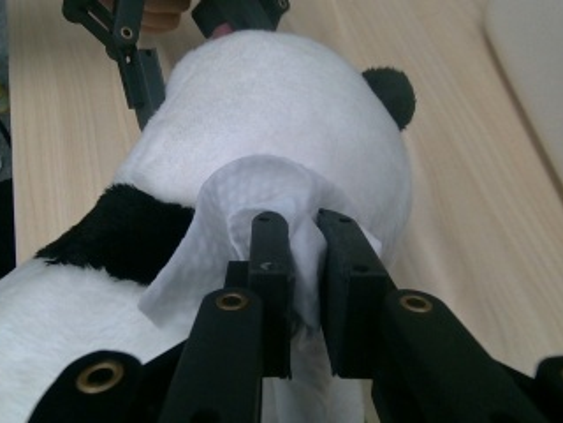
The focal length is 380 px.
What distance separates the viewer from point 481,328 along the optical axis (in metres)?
0.212

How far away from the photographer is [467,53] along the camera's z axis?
0.287 m

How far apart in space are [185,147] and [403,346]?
101 millimetres

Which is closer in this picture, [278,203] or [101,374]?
[101,374]

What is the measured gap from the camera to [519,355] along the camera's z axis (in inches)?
8.13

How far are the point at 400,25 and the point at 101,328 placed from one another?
11.86 inches

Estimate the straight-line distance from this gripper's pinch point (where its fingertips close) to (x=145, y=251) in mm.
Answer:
45

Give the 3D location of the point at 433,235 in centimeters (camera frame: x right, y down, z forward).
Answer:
(9.0, 1.4, 23.3)

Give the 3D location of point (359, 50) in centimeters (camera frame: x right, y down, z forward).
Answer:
(5.8, -12.1, 29.1)

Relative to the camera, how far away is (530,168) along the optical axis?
0.249 m

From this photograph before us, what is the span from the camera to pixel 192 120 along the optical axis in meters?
0.145

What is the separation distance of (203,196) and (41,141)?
0.220m

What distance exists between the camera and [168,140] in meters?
0.136

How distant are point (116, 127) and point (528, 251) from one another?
27.7cm

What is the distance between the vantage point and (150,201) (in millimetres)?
122

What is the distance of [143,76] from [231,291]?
0.131m

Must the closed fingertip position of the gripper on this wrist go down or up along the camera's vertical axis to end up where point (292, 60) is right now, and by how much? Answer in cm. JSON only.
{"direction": "up", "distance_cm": 7.0}

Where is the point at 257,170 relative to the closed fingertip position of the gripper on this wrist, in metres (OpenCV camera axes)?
(-0.010, -0.021, 0.003)

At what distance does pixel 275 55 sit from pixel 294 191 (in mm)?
75

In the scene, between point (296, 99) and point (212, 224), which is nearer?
point (212, 224)

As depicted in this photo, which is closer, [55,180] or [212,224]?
[212,224]

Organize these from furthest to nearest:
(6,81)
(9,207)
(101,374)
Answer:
(6,81) → (9,207) → (101,374)

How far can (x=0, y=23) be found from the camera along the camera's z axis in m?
1.236

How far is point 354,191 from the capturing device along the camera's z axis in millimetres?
134

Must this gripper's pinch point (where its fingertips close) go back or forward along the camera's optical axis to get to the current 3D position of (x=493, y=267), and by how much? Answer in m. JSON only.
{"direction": "forward", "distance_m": 0.112}

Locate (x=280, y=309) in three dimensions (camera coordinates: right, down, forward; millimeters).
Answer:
(0, 20, 76)

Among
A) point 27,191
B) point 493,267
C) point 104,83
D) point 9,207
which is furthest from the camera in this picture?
point 9,207
